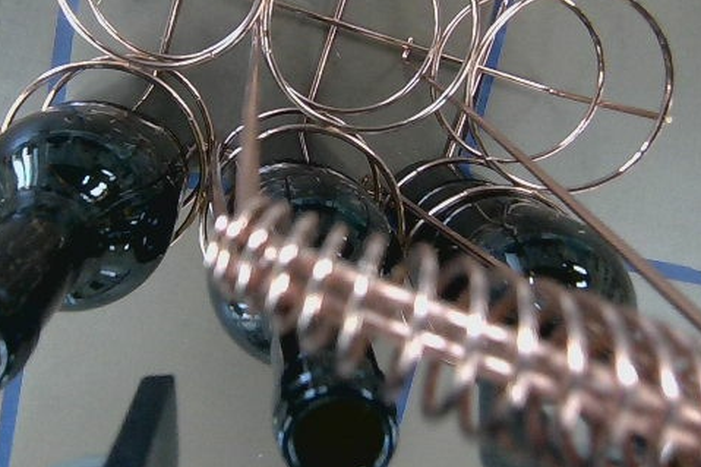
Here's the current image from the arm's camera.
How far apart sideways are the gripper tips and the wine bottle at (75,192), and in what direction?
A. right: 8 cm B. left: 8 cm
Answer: B. left: 8 cm
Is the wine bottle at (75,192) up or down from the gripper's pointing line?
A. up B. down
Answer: A. up
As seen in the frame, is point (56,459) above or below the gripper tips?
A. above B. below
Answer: B. below
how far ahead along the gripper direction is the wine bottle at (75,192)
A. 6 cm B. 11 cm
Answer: A. 6 cm
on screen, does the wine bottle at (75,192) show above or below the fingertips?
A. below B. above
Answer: B. above
